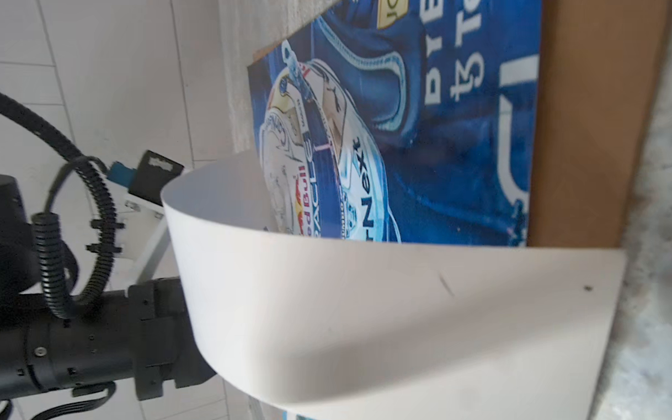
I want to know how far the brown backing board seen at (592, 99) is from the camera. Approx. 7.1 centimetres.
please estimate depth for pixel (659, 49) Approx. 6.1 centimetres.
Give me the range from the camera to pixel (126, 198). Approx. 29.3 centimetres.
